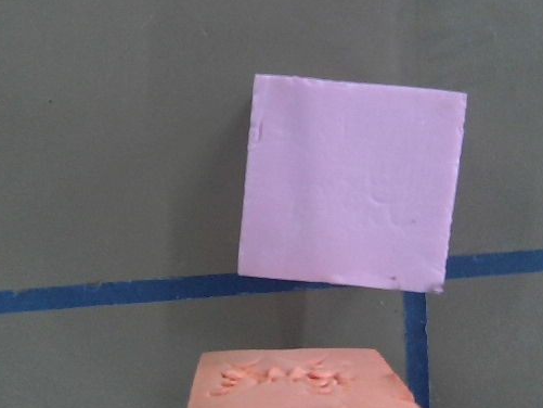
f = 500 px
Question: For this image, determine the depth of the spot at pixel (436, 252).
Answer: 15.0 cm.

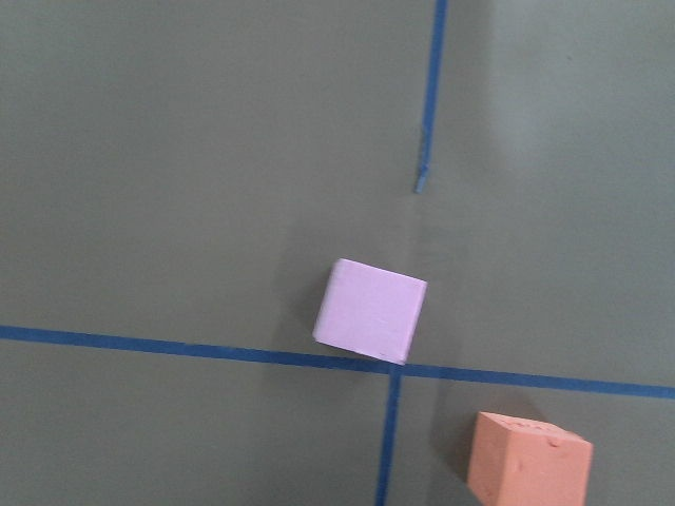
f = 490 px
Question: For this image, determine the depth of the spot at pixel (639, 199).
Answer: 42.0 cm.

